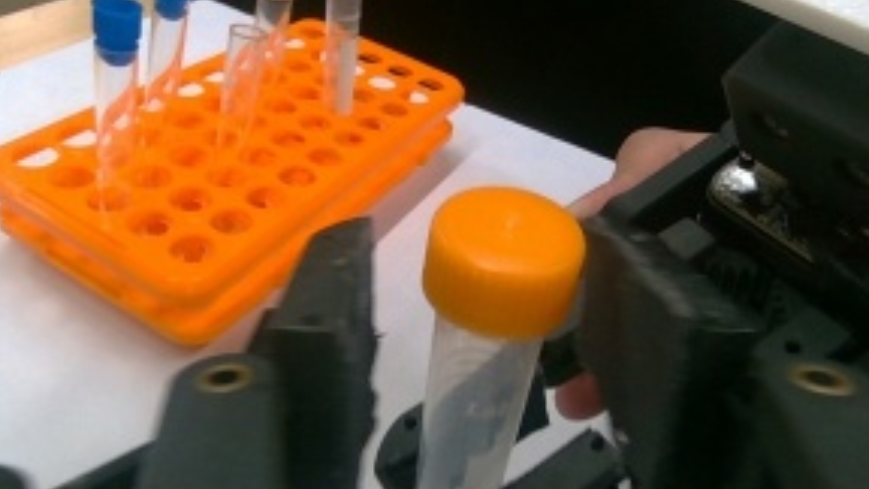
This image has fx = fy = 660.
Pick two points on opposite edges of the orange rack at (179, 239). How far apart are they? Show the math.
True size ≈ 23.7 cm
Edge pixels: (54, 264), (459, 90)
Apparent size = √((459 − 54)² + (264 − 90)²) = 441 px
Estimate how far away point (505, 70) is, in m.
1.084
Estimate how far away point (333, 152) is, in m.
0.324
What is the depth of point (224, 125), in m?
0.280
